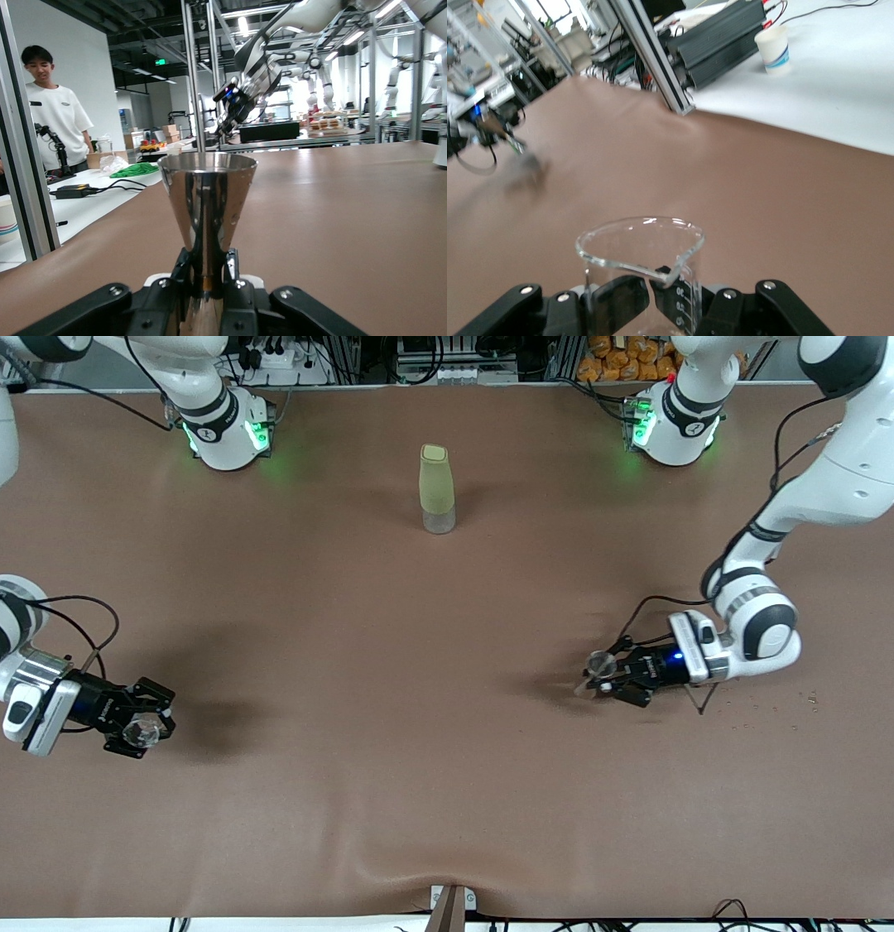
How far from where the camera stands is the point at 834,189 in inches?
13.16

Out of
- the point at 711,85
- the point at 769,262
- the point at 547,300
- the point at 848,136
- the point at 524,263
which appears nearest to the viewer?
the point at 547,300

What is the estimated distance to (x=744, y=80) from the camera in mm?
654

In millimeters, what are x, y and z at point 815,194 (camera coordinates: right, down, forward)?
(182, 32, 341)

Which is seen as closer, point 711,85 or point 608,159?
point 608,159

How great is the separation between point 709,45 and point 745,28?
11.0cm

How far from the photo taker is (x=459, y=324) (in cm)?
45.8

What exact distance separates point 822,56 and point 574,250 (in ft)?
2.100

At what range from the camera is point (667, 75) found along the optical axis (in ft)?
1.965

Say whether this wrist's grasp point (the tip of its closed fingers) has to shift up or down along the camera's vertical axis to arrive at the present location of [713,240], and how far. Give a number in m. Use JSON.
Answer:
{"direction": "down", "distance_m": 0.035}

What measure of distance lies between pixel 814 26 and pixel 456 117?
975mm

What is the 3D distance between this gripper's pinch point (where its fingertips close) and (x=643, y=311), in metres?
0.057

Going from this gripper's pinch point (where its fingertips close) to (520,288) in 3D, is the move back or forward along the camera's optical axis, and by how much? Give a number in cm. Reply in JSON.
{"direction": "back", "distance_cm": 6.2}

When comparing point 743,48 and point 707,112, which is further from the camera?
point 743,48

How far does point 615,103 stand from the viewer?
913 mm

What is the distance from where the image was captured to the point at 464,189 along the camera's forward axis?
96.1 centimetres

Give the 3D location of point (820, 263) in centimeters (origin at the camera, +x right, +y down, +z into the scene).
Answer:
(15.6, 10.0, 28.1)

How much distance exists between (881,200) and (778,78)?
379mm

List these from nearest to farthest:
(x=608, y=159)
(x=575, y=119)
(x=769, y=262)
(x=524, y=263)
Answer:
(x=769, y=262) → (x=524, y=263) → (x=608, y=159) → (x=575, y=119)

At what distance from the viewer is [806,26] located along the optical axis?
0.718m

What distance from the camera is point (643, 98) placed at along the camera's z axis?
83.1 centimetres

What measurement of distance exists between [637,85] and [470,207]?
657 mm

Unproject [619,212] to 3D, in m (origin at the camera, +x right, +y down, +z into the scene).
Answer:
(-0.094, 0.078, 0.486)

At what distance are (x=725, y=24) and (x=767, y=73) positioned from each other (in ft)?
0.559

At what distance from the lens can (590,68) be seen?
4.703ft

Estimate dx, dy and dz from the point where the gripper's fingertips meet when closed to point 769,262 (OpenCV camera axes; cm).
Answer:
(12.2, 4.6, 14.2)

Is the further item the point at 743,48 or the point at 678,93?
the point at 743,48
